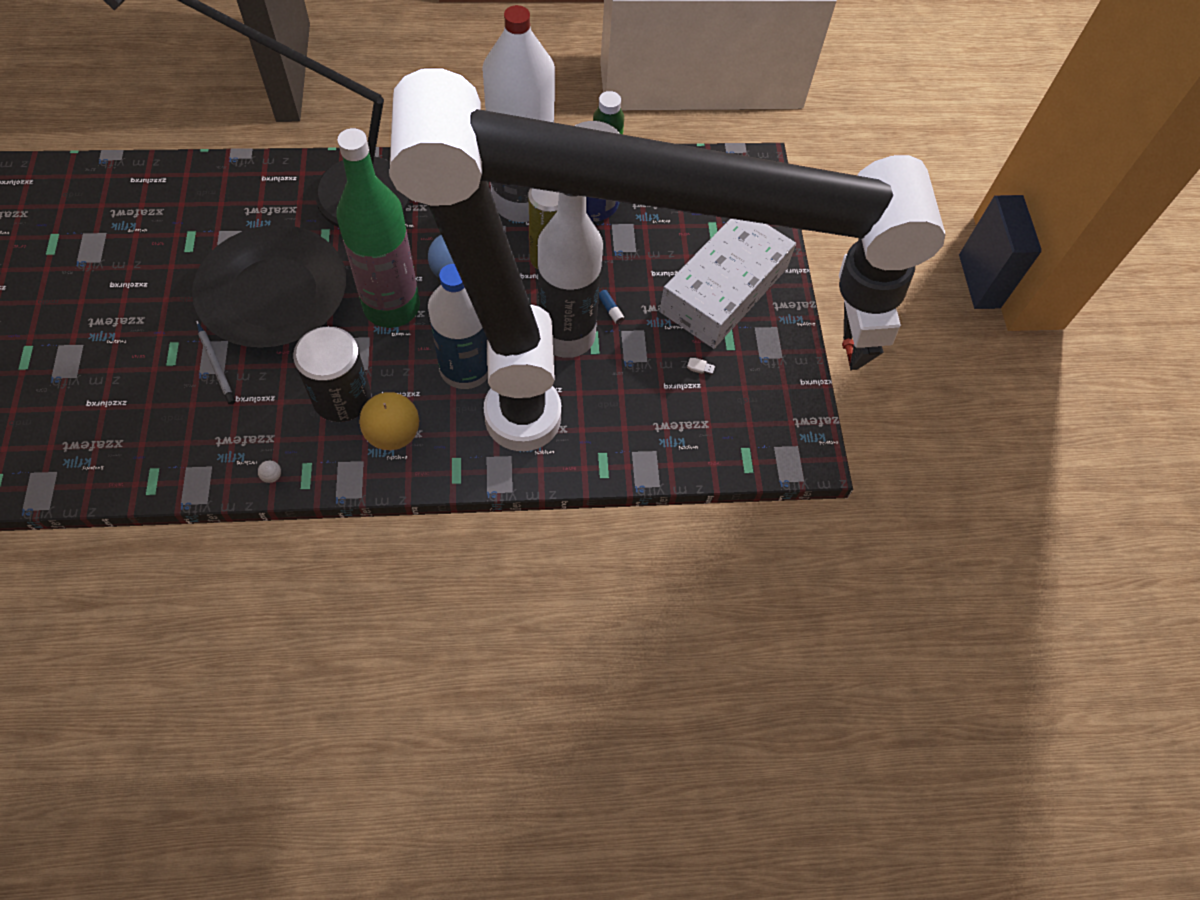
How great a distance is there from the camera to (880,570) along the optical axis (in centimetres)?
208.7

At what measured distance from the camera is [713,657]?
1983 millimetres

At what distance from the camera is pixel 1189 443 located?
2.27m

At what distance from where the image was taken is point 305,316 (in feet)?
4.21

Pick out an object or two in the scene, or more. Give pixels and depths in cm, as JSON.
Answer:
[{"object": "ball", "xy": [269, 471], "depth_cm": 116.1}, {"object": "plate", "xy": [269, 285], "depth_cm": 130.6}]

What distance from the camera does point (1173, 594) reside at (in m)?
2.10

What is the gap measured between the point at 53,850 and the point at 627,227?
150.7cm

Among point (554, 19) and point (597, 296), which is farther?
point (554, 19)

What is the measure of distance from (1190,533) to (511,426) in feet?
5.68

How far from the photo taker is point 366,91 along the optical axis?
1189 mm

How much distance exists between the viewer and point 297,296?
51.21 inches

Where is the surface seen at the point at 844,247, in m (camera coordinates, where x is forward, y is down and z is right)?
(2.481, -0.515, 0.622)

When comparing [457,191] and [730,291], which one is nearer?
[457,191]

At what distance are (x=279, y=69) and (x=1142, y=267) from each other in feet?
7.35

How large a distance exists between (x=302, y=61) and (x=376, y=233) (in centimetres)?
25.7

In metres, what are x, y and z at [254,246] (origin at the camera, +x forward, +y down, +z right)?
(1.324, -0.276, -0.469)

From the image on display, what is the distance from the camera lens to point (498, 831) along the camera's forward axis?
181.3 cm

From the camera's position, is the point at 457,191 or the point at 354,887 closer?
the point at 457,191
